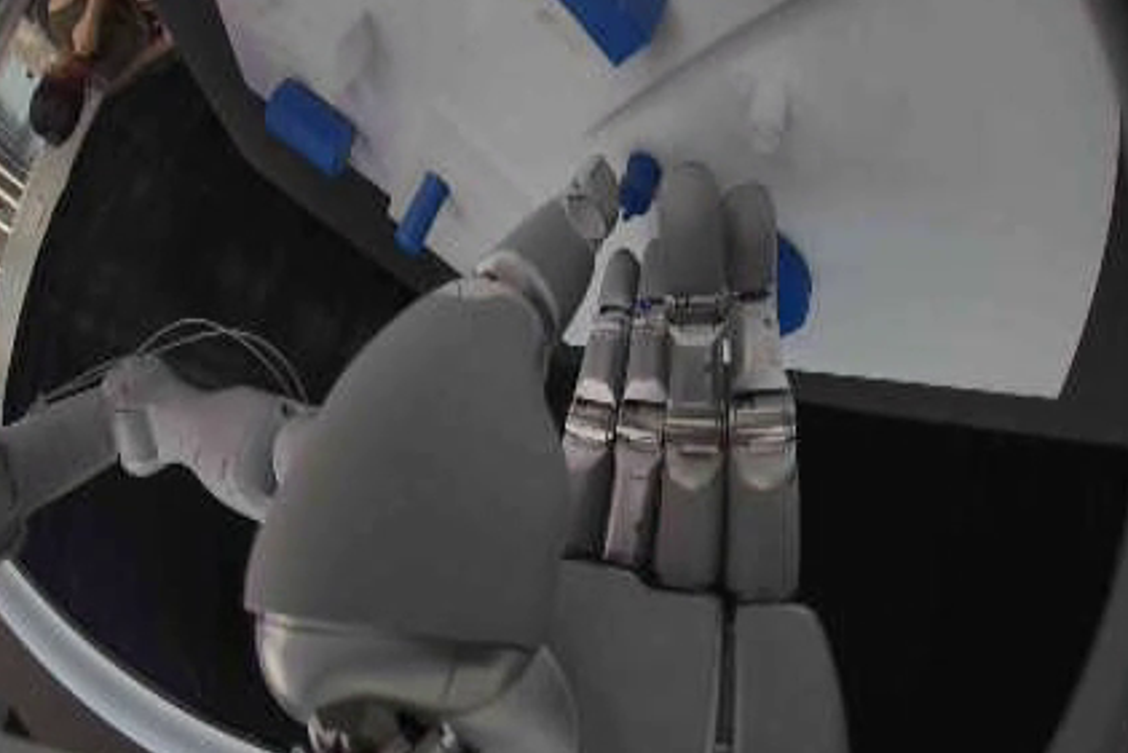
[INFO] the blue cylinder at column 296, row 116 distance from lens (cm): 18.4
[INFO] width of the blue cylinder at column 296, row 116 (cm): 3.0
